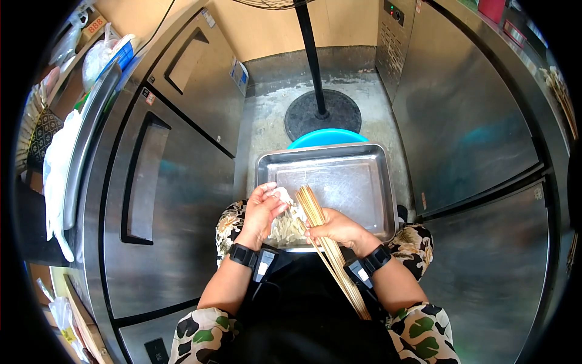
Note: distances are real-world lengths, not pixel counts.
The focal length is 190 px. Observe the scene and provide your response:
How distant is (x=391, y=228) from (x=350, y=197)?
5.83 inches

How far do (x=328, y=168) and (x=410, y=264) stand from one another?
35.3cm

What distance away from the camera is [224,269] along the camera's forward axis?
1.026 ft

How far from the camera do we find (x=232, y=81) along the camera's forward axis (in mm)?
759

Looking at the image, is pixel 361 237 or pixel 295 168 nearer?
pixel 361 237

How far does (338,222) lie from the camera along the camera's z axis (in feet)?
1.150

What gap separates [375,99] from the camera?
1.018m

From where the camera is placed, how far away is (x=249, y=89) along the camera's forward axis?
3.626ft

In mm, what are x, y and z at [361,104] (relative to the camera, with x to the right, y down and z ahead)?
(384, -496, 1014)

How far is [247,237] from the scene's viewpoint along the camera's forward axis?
0.340m

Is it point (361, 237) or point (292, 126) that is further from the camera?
point (292, 126)

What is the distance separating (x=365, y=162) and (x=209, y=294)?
52.6 cm

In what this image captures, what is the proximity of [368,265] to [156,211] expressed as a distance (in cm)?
49.5

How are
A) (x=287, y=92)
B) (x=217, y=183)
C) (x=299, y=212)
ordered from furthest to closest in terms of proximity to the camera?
(x=287, y=92) > (x=217, y=183) > (x=299, y=212)

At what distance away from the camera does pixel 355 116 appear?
937 mm

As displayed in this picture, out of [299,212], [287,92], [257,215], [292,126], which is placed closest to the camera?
[257,215]

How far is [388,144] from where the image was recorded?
35.57 inches

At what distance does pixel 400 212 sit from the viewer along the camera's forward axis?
2.574 ft

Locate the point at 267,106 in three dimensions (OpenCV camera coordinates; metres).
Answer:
(-0.195, -0.506, 1.093)

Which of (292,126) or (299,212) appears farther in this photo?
(292,126)

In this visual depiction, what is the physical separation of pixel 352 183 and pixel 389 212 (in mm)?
139

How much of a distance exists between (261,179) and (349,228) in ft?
1.054

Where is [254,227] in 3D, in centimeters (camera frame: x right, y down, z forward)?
(-8.6, 8.0, 35.1)
